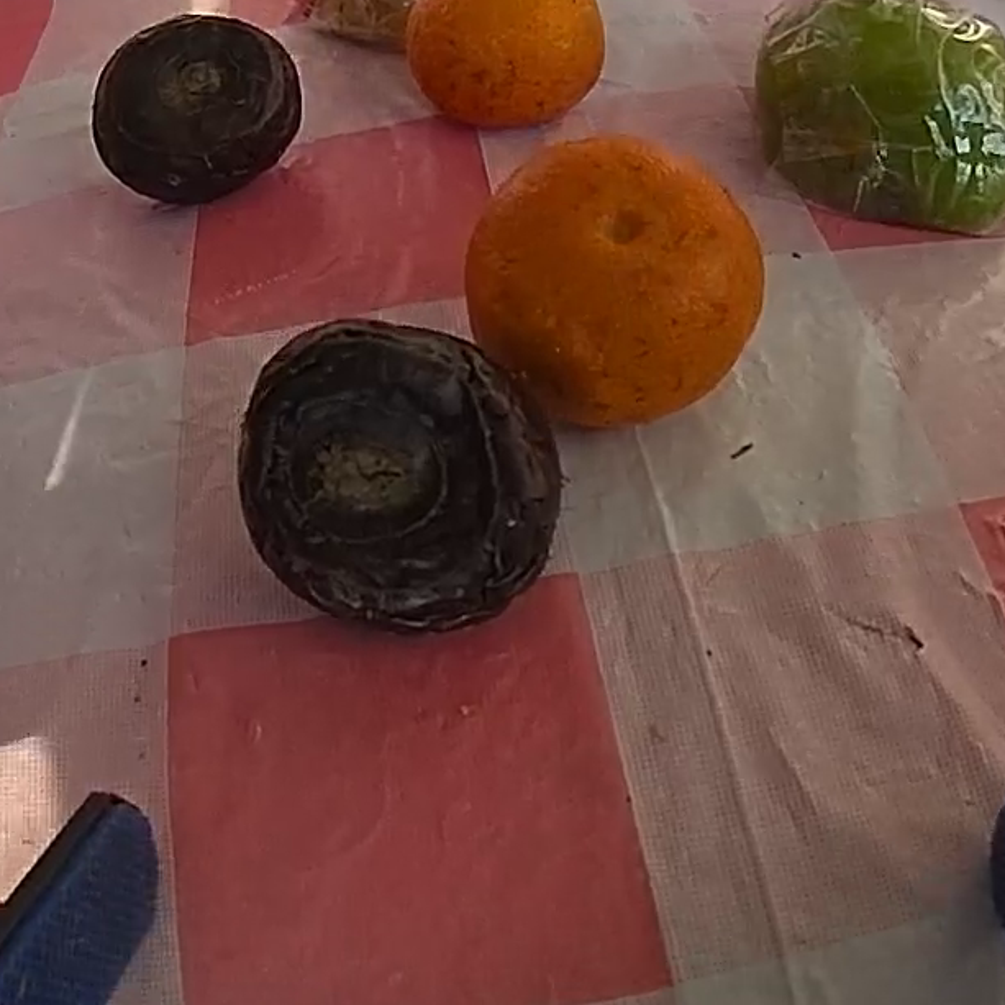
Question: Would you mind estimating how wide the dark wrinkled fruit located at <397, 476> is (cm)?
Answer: 3.9

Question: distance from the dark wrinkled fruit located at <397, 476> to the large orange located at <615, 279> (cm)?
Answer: 3.7

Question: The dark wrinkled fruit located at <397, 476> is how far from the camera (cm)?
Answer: 11.7

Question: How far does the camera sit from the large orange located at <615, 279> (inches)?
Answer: 4.9

